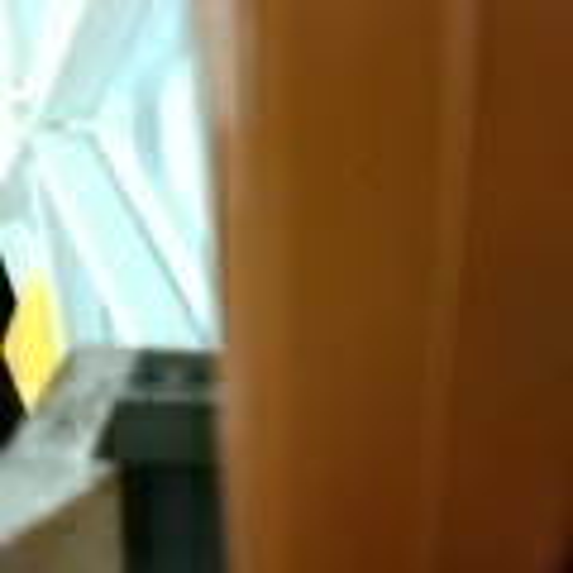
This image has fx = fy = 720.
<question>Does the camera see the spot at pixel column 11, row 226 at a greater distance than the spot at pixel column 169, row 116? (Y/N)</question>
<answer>Y.</answer>
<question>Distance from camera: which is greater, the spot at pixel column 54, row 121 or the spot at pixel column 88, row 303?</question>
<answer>The spot at pixel column 88, row 303.</answer>
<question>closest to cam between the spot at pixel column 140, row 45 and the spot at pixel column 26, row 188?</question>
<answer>The spot at pixel column 140, row 45.</answer>
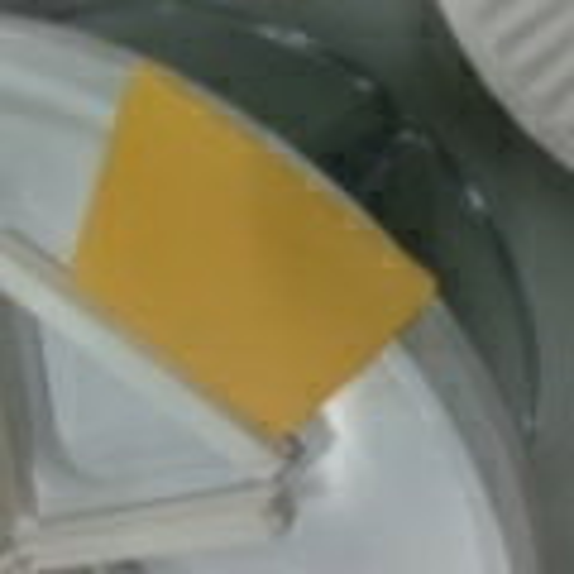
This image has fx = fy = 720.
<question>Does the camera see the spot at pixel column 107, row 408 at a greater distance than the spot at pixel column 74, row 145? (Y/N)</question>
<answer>Y.</answer>
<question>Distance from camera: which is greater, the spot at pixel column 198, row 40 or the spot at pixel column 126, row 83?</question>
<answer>The spot at pixel column 198, row 40.</answer>
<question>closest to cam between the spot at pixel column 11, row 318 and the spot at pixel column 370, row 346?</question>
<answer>The spot at pixel column 370, row 346.</answer>
